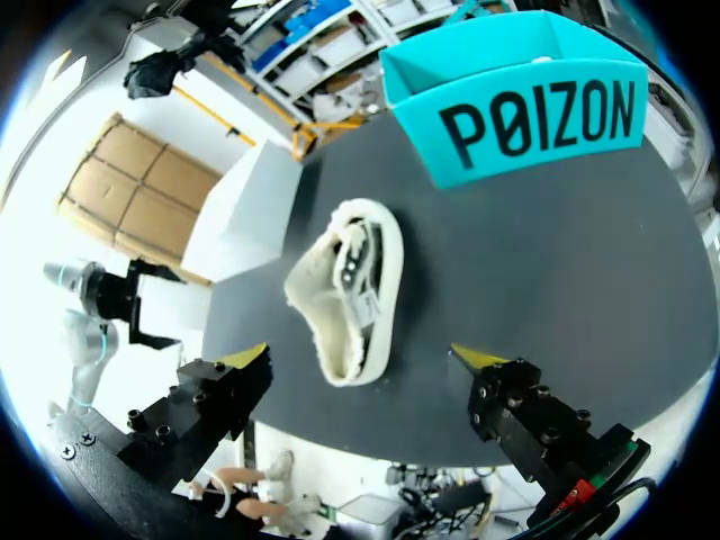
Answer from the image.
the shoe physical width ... 14.2 centimetres.
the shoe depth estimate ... 24.6 centimetres.
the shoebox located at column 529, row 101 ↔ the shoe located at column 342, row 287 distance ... 30.0 centimetres.
